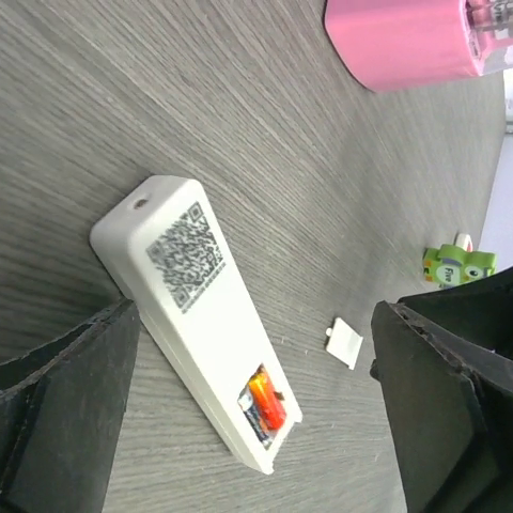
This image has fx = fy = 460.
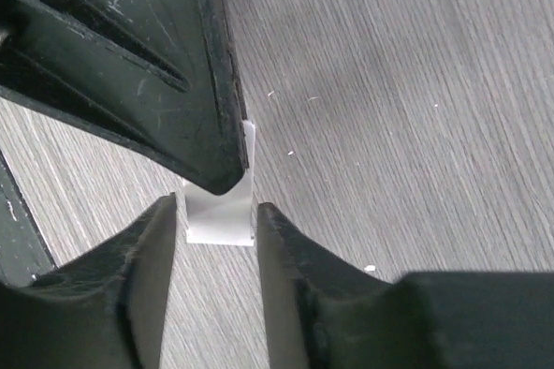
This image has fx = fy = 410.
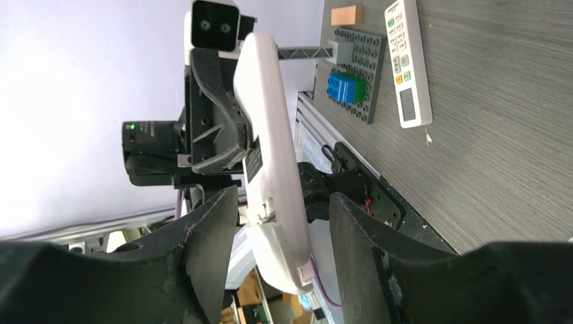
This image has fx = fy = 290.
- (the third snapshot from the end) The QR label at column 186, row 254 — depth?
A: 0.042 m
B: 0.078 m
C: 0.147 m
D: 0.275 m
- C
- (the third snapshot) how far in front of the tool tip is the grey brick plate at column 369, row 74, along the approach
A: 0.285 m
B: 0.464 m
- A
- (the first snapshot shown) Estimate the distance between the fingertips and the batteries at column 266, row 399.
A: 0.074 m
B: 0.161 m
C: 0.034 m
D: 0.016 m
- A
